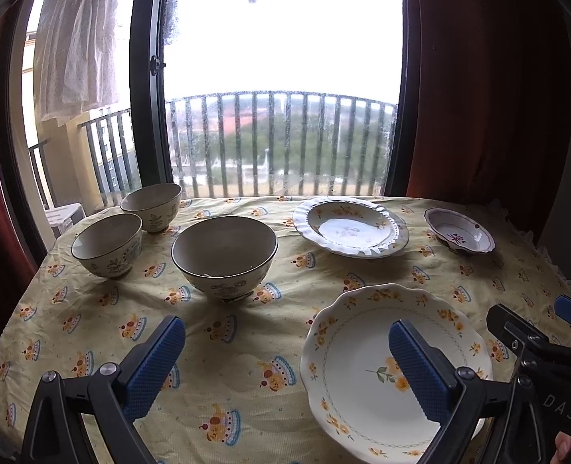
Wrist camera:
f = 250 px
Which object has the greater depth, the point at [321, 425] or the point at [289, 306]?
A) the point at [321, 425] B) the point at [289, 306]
B) the point at [289, 306]
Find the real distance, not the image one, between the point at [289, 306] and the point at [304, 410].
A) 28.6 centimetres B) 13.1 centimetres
B) 13.1 centimetres
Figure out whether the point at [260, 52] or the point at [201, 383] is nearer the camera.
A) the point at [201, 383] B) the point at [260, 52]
A) the point at [201, 383]
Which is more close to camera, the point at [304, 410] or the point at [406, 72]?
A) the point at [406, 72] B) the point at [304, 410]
B) the point at [304, 410]
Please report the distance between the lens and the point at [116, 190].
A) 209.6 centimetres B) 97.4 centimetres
A) 209.6 centimetres
